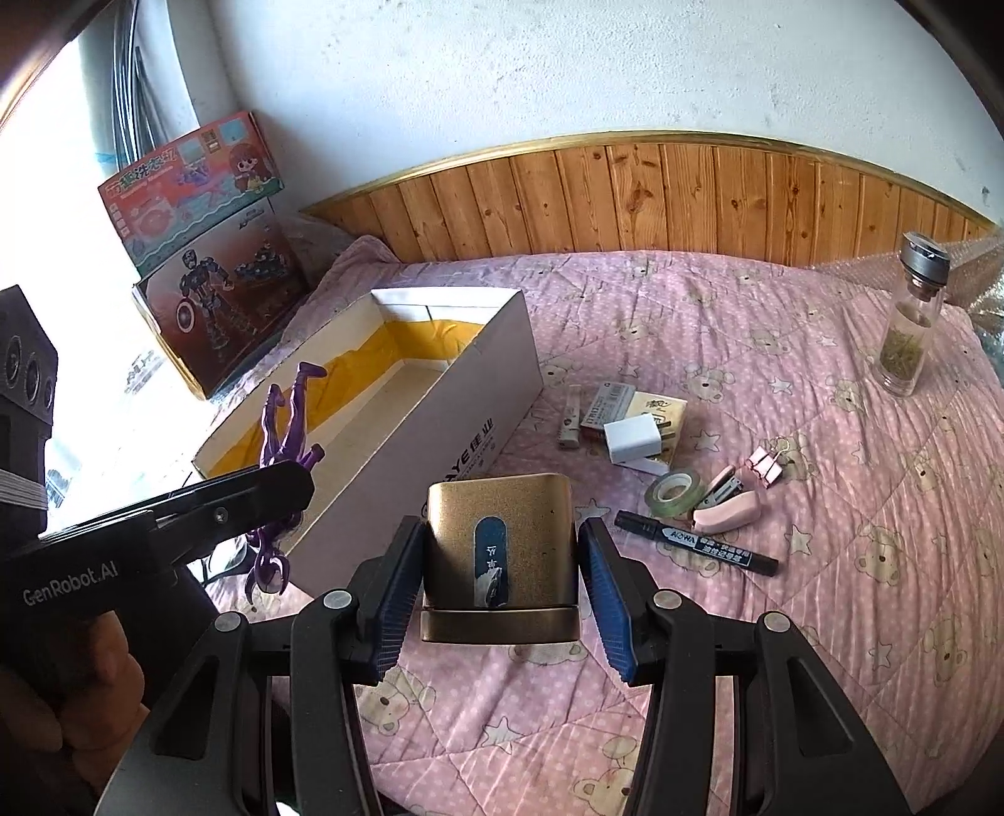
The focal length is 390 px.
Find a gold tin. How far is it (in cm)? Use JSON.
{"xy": [498, 542], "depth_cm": 10.8}
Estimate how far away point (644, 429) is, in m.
0.29
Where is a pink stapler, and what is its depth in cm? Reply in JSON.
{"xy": [728, 504], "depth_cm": 24.8}
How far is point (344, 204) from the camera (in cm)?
79.5
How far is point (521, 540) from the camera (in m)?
0.11
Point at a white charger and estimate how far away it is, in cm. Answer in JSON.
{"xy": [630, 442], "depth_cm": 29.0}
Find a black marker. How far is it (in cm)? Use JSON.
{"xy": [695, 542], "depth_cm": 24.6}
